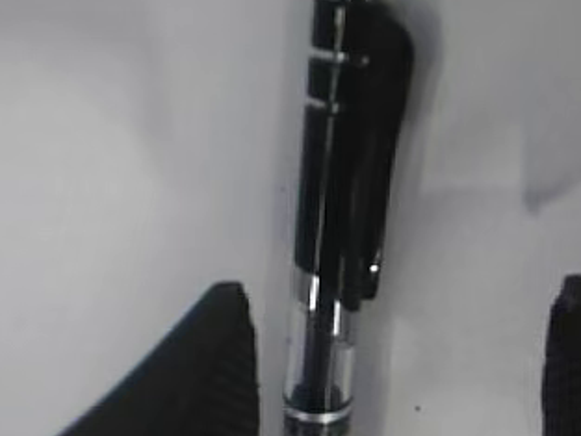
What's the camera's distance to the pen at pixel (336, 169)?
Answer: Close to 5.4 inches.
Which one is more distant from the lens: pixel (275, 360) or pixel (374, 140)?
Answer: Pixel (275, 360) is further away.
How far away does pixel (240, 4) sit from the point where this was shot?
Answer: 5.5 inches.
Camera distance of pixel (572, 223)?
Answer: I'd estimate 5.8 inches.
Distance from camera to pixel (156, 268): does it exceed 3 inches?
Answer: Yes
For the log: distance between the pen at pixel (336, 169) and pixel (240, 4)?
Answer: approx 1.2 inches
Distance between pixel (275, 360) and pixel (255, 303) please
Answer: Approximately 0.4 inches.
